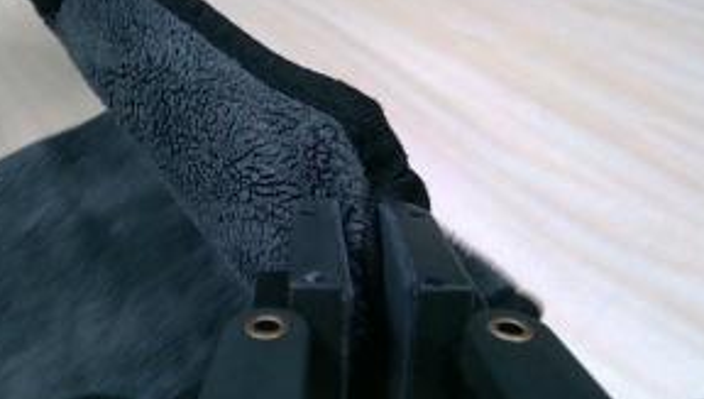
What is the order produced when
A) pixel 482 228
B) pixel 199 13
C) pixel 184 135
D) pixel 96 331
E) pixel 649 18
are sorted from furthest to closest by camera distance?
pixel 649 18 → pixel 482 228 → pixel 96 331 → pixel 199 13 → pixel 184 135

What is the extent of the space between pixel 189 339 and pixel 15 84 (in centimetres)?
19.9

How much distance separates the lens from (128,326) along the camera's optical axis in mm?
175

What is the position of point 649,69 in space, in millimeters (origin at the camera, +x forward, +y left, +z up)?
(268, -142, 62)

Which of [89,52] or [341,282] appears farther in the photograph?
[89,52]

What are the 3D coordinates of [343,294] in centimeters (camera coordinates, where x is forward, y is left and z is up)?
(7.2, 0.1, -1.3)

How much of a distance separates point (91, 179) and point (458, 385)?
19.7 centimetres

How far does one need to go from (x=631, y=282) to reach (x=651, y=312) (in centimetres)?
1.1

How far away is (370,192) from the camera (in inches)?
3.76

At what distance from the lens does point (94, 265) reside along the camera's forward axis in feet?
0.628

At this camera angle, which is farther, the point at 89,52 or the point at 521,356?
the point at 89,52

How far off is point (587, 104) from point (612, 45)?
0.173ft

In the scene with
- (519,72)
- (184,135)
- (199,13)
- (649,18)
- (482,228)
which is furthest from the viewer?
(649,18)

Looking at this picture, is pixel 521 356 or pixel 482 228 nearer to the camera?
pixel 521 356

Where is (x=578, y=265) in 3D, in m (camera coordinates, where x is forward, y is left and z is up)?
(0.193, -0.079, -0.023)

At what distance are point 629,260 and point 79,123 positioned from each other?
245 mm

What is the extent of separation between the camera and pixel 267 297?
80 millimetres

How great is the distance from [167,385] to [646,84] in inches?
9.65

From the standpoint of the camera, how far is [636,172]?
22.3 centimetres

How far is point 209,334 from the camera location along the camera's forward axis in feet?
0.567

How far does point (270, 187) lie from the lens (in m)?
0.100

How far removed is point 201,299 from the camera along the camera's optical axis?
181 mm

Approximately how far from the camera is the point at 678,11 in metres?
0.301
